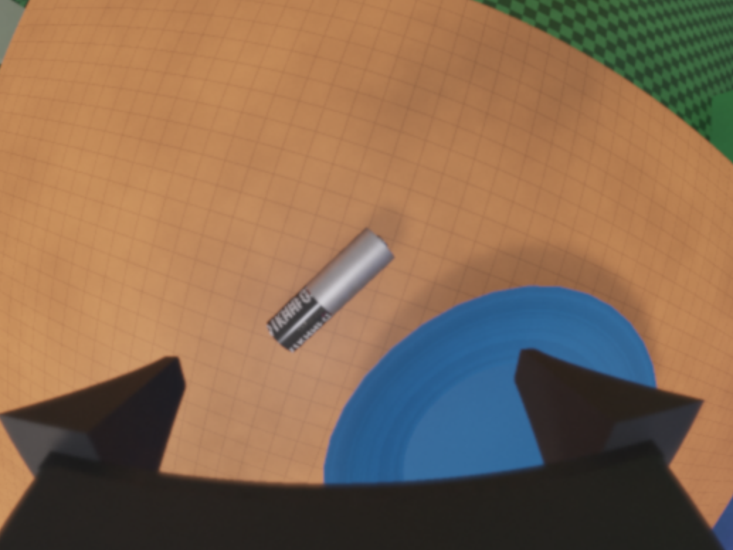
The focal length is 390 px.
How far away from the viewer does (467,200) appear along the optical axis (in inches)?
8.00

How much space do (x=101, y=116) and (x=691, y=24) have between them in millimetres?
1795

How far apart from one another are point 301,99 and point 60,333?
0.21m

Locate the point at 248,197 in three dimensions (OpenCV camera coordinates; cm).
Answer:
(-6.1, -4.1, 19.8)

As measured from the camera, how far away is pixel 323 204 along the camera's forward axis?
200 millimetres

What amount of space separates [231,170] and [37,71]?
0.18 meters

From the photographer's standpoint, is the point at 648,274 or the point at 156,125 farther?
the point at 648,274

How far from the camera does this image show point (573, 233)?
0.682 feet

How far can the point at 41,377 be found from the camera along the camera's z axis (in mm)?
202

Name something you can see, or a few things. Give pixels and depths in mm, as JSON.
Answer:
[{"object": "plate", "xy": [469, 387], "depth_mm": 210}, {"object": "battery", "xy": [329, 289], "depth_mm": 184}]

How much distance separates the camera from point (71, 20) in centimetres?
17.6

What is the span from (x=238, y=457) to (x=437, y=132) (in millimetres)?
220

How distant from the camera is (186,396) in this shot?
208 millimetres

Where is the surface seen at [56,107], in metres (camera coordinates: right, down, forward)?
(-0.200, -0.113, 0.184)

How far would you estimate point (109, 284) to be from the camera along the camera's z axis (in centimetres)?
19.8

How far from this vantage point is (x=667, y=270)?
0.702 ft
